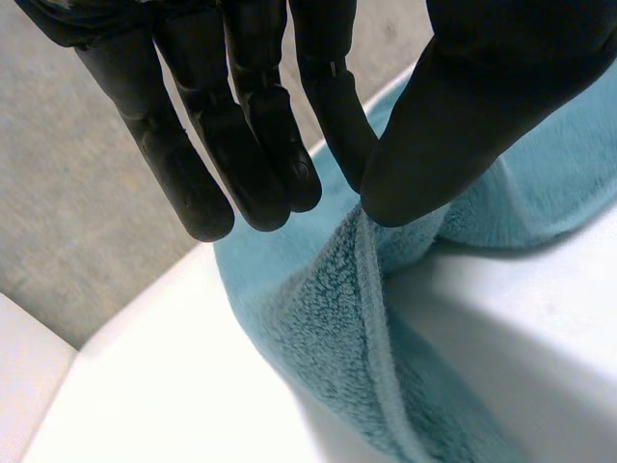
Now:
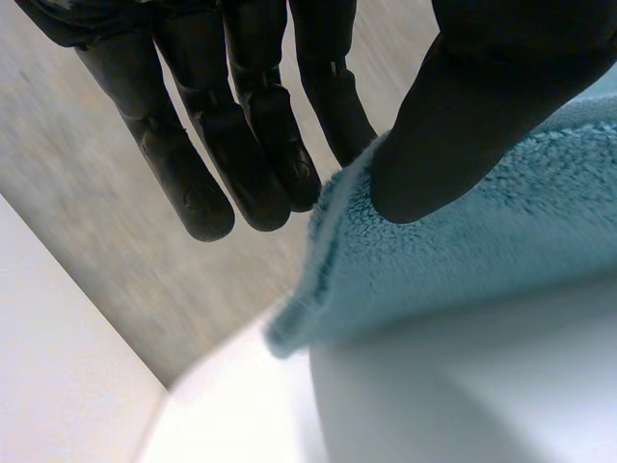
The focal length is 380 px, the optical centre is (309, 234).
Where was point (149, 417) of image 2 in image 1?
[58, 375]
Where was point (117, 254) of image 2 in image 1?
[6, 233]
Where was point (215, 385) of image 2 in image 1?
[114, 341]
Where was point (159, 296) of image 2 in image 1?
[57, 268]
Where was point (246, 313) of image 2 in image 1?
[145, 275]
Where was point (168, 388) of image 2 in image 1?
[78, 349]
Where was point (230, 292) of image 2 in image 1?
[128, 259]
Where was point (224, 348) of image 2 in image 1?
[127, 309]
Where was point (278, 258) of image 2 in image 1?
[170, 224]
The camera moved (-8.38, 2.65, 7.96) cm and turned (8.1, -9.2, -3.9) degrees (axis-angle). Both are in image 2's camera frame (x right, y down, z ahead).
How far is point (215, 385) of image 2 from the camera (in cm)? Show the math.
Match in image 1: (114, 341)
Lens distortion: small
Without the rotation = (114, 341) rotated by (-8.1, 9.2, 3.9) degrees = (170, 381)
Disparity in x = 170 - 215 = -45 px
Pixels from centre = 170 - 309 = -139 px
Depth = (focal length × move right - pixels from centre × move ahead) / disparity = (380 × (-8.38) - (-139) × 7.96) / (-45) = (-3184.4 - (-1106.44)) / (-45) = -2077.96 / (-45) = 46.2 cm
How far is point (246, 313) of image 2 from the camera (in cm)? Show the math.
Match in image 1: (145, 275)
Lens distortion: small
Without the rotation = (145, 275) rotated by (-8.1, 9.2, 3.9) degrees = (206, 318)
Disparity in x = 206 - 246 = -40 px
Pixels from centre = 206 - 309 = -103 px
Depth = (focal length × move right - pixels from centre × move ahead) / disparity = (380 × (-8.38) - (-103) × 7.96) / (-40) = (-3184.4 - (-819.88)) / (-40) = -2364.52 / (-40) = 59.1 cm
